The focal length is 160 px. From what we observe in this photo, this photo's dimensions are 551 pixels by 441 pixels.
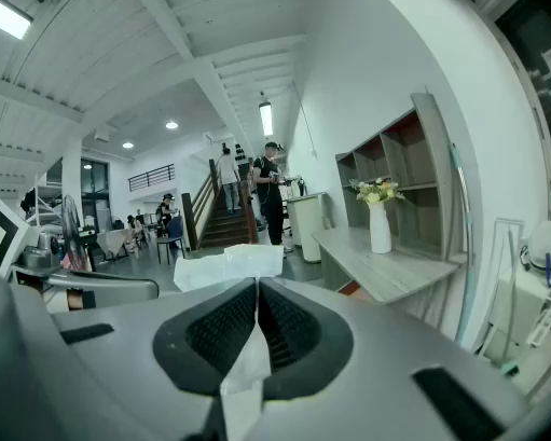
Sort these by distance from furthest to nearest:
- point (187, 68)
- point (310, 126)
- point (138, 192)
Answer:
point (138, 192) → point (310, 126) → point (187, 68)

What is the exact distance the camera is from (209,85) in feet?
5.142

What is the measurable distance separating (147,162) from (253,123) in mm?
3248

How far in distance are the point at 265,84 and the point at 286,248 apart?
8.466ft

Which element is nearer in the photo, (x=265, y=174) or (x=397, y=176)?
(x=397, y=176)

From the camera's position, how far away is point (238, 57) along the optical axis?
1392 millimetres

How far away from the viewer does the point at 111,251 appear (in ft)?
9.052

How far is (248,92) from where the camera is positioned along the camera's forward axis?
2141mm

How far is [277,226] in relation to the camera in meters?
2.268

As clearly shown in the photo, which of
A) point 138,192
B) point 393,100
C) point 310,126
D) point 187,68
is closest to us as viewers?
point 393,100

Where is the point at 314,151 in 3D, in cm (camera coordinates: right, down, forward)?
(57.0, -97.0, 218.2)

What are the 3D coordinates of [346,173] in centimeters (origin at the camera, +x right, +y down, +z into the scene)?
(58.5, -37.3, 125.1)

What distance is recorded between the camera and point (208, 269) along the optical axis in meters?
0.117

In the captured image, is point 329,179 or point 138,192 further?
point 138,192

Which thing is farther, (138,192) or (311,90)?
(138,192)

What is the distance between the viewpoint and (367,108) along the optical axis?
82.3 cm

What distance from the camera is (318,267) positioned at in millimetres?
1679

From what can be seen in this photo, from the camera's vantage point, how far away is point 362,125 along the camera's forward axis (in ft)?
3.093

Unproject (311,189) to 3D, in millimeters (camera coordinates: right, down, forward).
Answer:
(644, -552, 2875)

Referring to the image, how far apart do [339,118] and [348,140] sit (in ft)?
0.783

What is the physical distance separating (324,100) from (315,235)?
52.07 inches

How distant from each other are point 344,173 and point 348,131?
1.118ft

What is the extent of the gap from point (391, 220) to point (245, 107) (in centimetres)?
295.7
